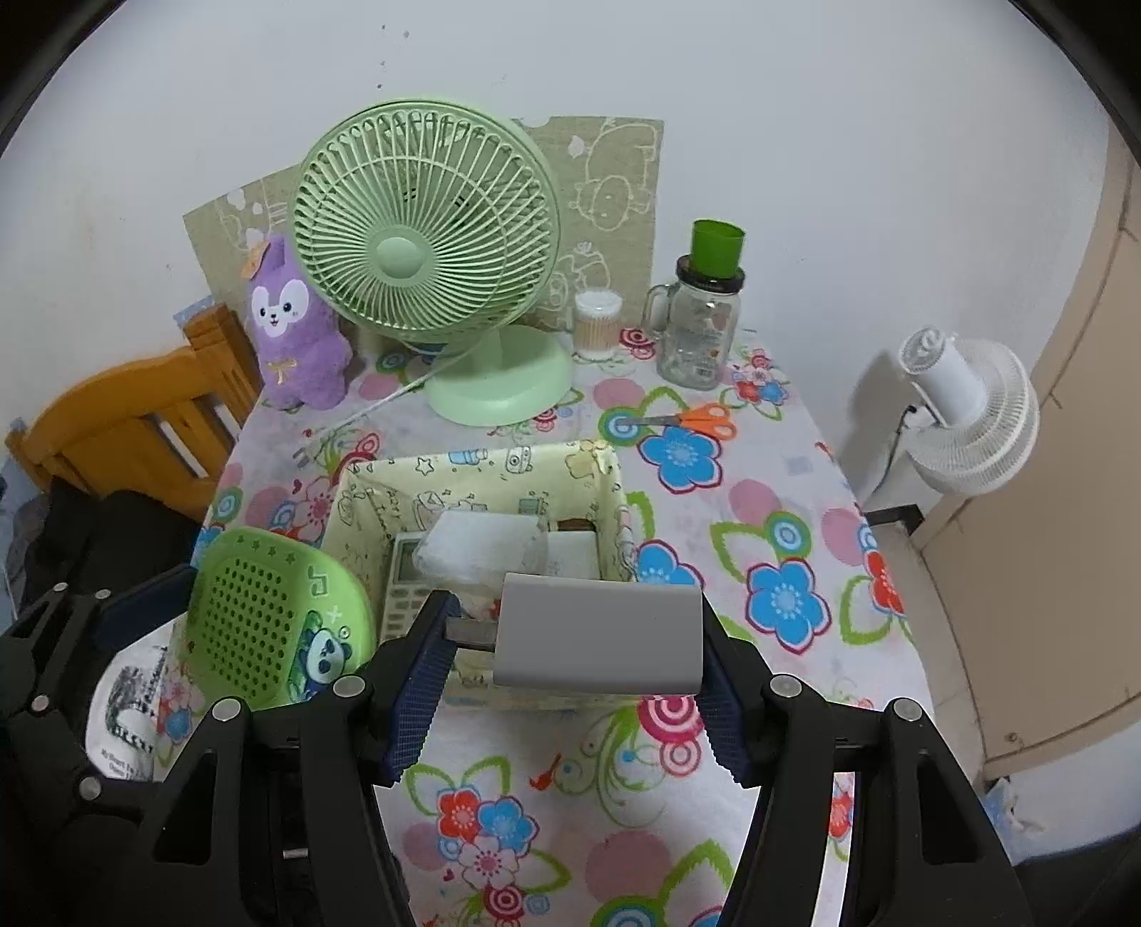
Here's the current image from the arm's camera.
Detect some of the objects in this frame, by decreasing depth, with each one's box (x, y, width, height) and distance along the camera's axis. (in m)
- white plastic container: [573, 290, 50, 71]; 0.462 m
- orange-handled scissors: [625, 403, 112, 38]; 0.441 m
- purple plush toy: [250, 235, 102, 175]; 0.418 m
- glass mason jar mug: [641, 255, 104, 136]; 0.405 m
- green plastic cup: [690, 219, 55, 61]; 0.344 m
- fabric storage basket: [322, 440, 313, 270]; 0.314 m
- green desk fan: [292, 99, 280, 327]; 0.233 m
- green plastic strainer: [186, 527, 191, 183]; 0.119 m

